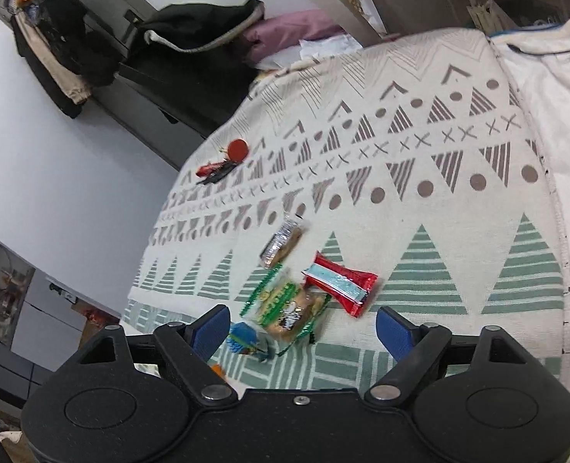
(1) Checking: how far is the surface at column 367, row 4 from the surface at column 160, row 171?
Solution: Roughly 1.428 metres in a straight line.
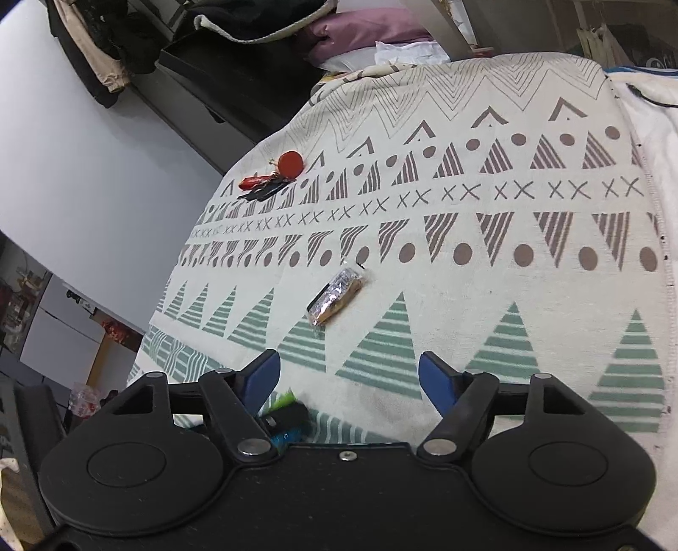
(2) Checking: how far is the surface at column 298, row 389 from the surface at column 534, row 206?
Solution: Roughly 0.234 metres in a straight line.
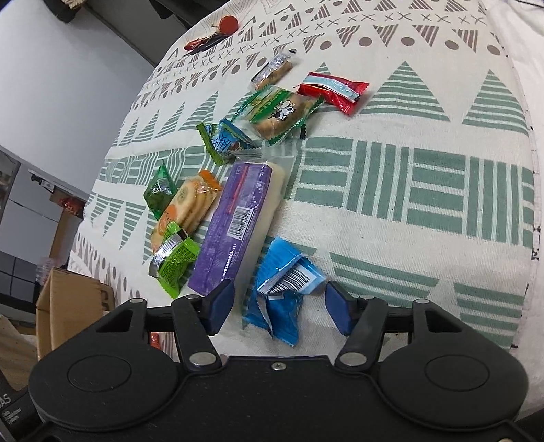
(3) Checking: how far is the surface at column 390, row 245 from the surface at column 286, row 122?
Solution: Roughly 0.122 metres in a straight line.
